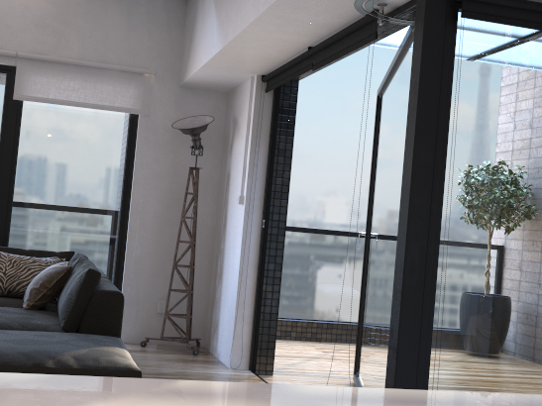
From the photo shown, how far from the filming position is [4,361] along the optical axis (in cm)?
360

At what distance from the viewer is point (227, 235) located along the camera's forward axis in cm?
659

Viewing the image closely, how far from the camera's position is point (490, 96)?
378 centimetres

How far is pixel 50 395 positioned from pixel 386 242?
3.53m

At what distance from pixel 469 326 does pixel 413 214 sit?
0.55 meters

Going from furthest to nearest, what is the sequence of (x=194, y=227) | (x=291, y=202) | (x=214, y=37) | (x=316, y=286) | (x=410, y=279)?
(x=291, y=202)
(x=316, y=286)
(x=194, y=227)
(x=214, y=37)
(x=410, y=279)

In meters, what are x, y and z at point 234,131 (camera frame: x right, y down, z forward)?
(-0.28, -0.55, 6.70)

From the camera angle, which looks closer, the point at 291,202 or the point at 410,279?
the point at 410,279

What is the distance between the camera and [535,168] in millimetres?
3826

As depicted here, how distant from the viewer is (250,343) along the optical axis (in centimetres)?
611

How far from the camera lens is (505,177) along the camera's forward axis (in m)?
3.79

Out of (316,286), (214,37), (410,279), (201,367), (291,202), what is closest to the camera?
(410,279)

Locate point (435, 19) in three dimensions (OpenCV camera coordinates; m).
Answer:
(0.69, -0.77, 3.67)

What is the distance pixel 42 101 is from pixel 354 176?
125 ft

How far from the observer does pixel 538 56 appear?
151 inches

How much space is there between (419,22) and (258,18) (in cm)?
106

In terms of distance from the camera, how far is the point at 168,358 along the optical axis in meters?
6.28

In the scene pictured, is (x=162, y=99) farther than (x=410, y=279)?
Yes

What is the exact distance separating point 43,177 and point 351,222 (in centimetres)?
3787

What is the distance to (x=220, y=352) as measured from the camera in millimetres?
6429

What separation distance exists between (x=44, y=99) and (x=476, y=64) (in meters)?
3.95

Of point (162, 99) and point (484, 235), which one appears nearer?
point (484, 235)

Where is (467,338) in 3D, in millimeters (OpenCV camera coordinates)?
(835, 575, 3738)
